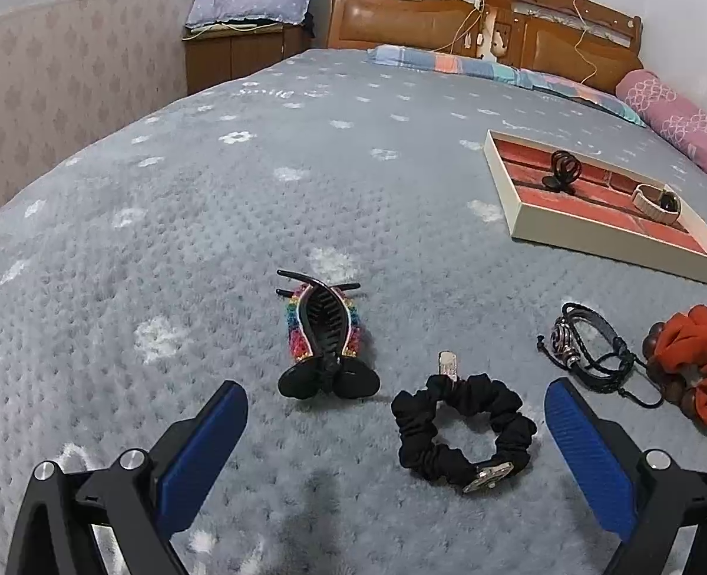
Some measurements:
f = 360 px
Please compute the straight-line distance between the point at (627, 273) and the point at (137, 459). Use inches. The distance is about 14.7 inches.
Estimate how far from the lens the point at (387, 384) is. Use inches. Estimated at 7.2 inches.
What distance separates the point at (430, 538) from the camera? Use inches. Its depth is about 4.6 inches.
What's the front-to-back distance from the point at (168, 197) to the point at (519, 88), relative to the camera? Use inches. About 34.3 inches further away.
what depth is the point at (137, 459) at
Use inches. 2.7 inches, roughly.
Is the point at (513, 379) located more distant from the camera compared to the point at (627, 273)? Nope
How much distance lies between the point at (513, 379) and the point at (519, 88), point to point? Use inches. Around 55.9 inches.
